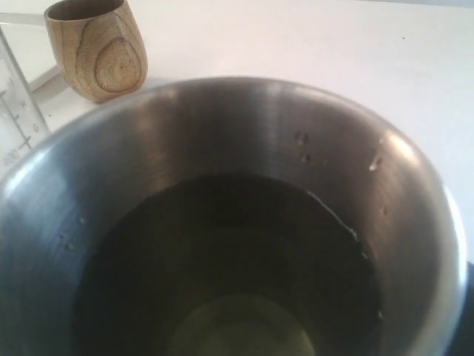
**After a horizontal flip of this photo, the measuring cup at <24, 127> would be on which side of the gripper: right or left?
[1] left
[2] right**
2

**If a photographer sorted just the measuring cup at <24, 127> and the brown cup at <96, 40> into near and far layers, would the measuring cup at <24, 127> go in the background or the foreground?
[1] the foreground
[2] the background**
1

